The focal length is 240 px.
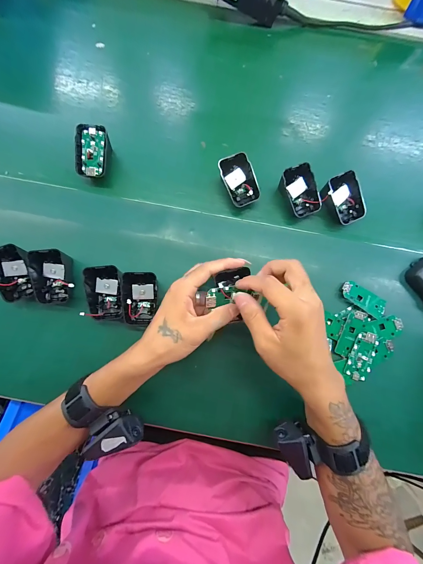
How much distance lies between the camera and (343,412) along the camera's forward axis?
0.242 meters

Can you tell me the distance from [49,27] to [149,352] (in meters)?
0.737

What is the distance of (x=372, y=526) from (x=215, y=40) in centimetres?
76.4

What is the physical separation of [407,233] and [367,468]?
1.078 ft

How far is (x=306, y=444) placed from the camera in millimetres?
264

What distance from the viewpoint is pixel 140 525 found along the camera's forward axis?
324 mm

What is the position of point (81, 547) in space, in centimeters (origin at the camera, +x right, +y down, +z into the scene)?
(-16.7, 34.2, 31.3)

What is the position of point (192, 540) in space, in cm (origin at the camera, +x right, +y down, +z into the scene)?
(-2.4, 32.8, 30.8)

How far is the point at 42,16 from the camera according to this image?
1.669ft

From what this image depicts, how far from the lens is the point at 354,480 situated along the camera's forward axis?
250 mm

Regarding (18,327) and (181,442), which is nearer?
(18,327)

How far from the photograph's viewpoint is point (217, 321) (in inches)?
10.56

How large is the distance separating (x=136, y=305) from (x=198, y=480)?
0.895 feet

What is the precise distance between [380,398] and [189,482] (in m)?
0.292

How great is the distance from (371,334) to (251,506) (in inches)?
12.43

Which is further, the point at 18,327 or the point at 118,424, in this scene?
the point at 18,327

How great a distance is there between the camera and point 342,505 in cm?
26.4

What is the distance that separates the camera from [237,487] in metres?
0.377

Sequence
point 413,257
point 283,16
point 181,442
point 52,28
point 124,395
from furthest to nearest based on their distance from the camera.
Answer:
point 52,28 → point 283,16 → point 181,442 → point 413,257 → point 124,395

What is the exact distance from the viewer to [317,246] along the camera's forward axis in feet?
1.179

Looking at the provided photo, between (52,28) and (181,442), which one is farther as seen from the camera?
(52,28)

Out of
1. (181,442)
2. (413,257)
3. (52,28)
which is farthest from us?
(52,28)

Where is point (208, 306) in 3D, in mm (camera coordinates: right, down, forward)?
(-3, 28, 271)
